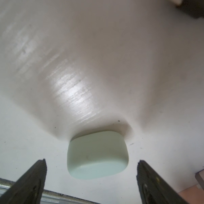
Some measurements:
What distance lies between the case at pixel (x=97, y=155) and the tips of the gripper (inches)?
Around 0.4 inches.
